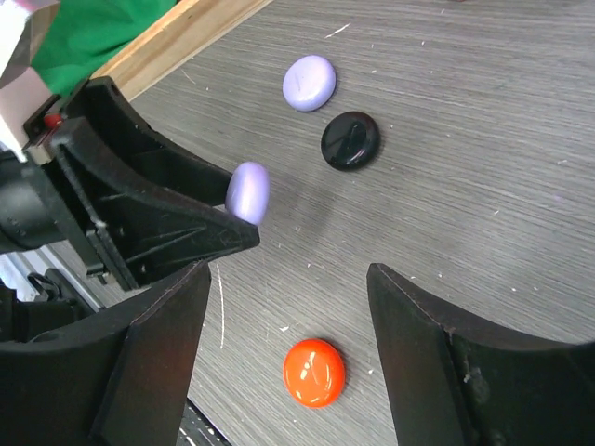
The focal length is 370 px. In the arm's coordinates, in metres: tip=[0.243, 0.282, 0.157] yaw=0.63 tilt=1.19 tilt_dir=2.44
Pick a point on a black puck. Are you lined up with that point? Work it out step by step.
Black puck: at (350, 144)
Where the gripper would land, going straight down: (389, 293)
Error right in the image: about -0.016 m
Error up in the image: about 0.113 m
Image right, in the arm's axes = (cos(yaw), sin(yaw)) = (cos(0.63), sin(0.63)) = (0.808, 0.589)
Image up, in the arm's axes = (-sin(yaw), cos(yaw)) = (-0.589, 0.808)
Move = error right * image right + error up * image up = -0.016 * (0.808, 0.589) + 0.113 * (-0.589, 0.808) = (-0.079, 0.082) m
Goal = tip + move = (0.243, 0.282) + (-0.079, 0.082) = (0.164, 0.364) m
Length of the move = sqrt((-0.079)^2 + 0.082^2) = 0.114 m
Lined up (within 0.02 m)? 0.114 >= 0.02, so no
